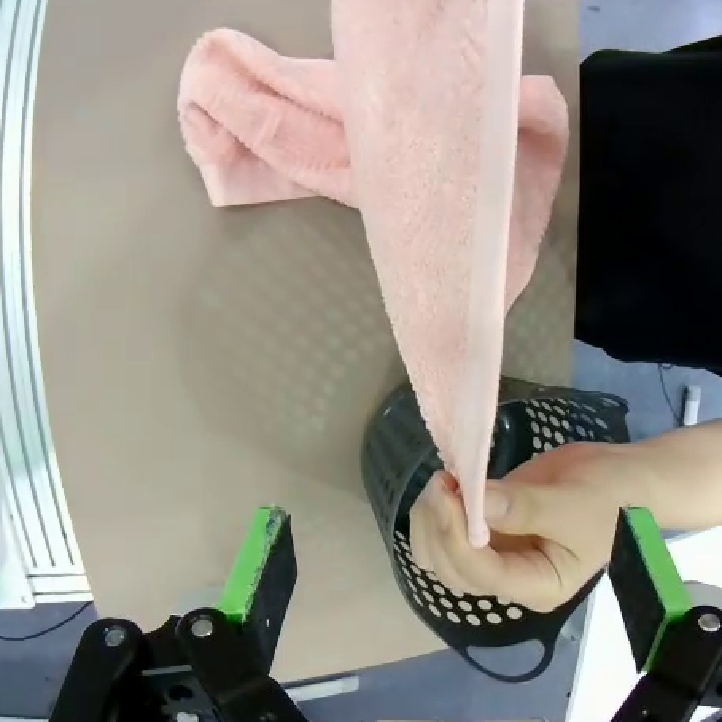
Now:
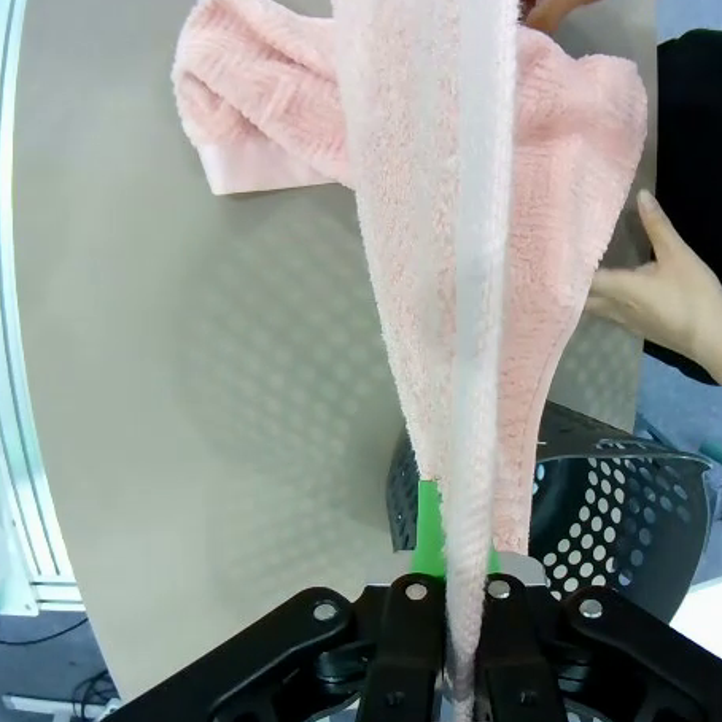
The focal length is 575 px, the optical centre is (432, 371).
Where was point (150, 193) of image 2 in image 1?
[156, 205]
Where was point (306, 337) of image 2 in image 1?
[290, 328]
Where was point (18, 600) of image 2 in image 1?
[14, 593]
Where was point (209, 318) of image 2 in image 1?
[207, 313]
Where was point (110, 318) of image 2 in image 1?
[120, 315]
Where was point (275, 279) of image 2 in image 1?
[264, 278]
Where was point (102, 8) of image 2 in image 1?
[111, 43]
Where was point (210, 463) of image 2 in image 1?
[207, 441]
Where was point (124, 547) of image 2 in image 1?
[128, 524]
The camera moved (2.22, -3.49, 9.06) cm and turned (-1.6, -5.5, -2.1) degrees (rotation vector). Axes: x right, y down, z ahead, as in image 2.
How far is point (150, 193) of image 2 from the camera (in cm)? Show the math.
Same point in image 1: (156, 205)
Lens distortion: too large to triangulate
Depth: about 41.6 cm
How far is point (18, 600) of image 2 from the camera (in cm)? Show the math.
Same point in image 1: (14, 593)
Lens distortion: too large to triangulate
Depth: about 59.4 cm
